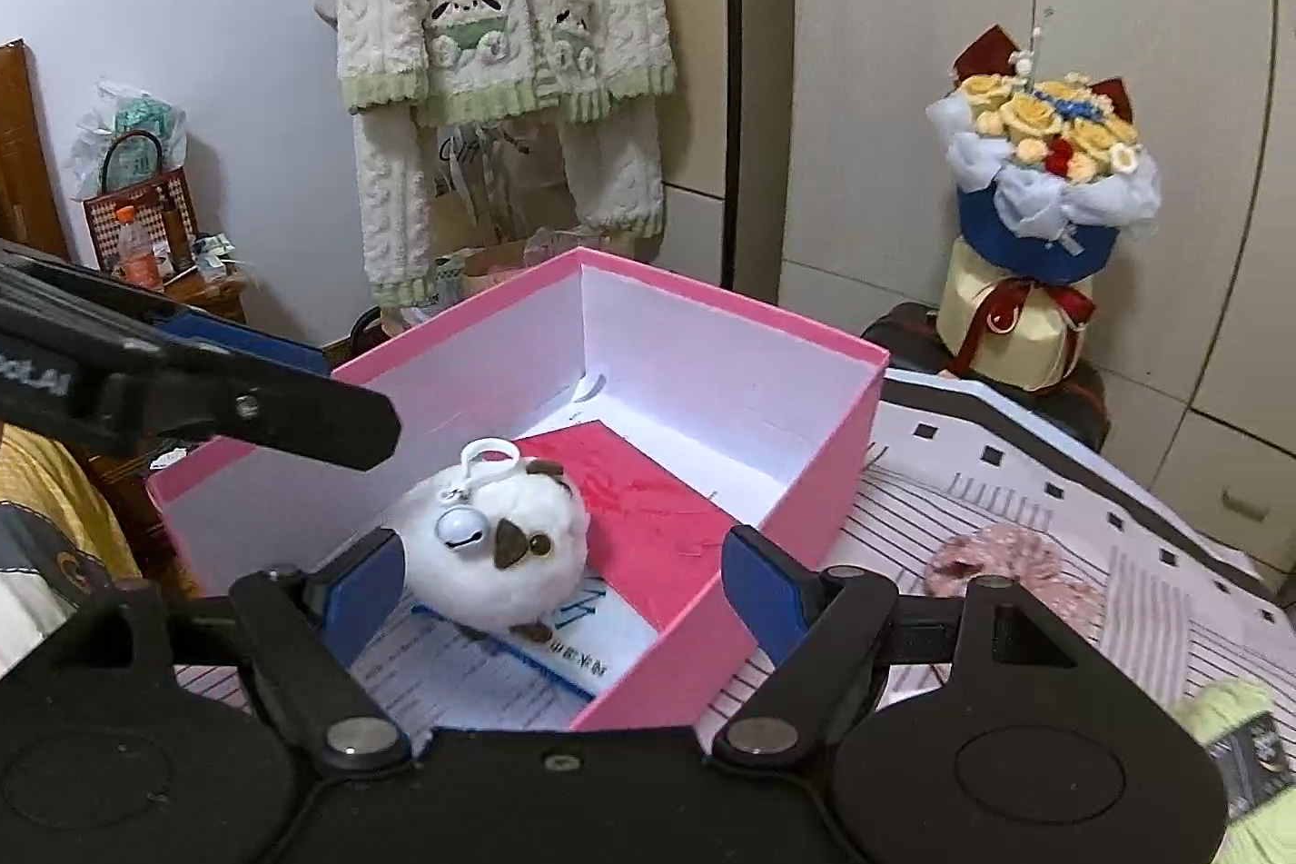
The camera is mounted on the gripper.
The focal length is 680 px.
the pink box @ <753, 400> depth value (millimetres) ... 376
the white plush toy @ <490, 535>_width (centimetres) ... 8
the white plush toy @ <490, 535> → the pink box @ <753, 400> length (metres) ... 0.19
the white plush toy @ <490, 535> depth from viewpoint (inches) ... 10
